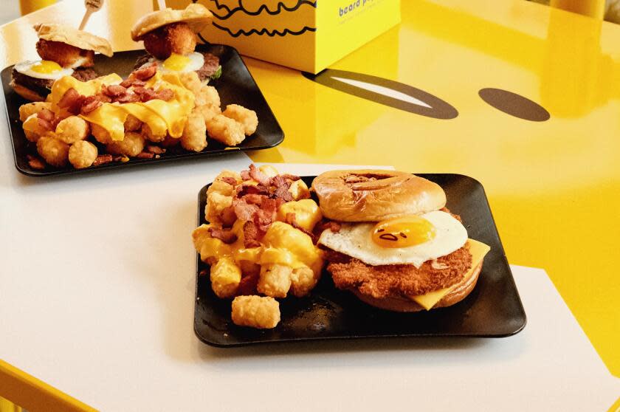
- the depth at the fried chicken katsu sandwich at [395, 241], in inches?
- Its depth is about 37.5 in.
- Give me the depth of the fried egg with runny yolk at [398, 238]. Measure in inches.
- Close to 37.5 in.
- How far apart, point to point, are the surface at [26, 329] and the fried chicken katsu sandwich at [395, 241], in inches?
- That's roughly 11.8 in.
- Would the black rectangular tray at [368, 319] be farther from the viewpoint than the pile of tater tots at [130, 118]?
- Nope.
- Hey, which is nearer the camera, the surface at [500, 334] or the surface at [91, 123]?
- The surface at [500, 334] is nearer the lens.
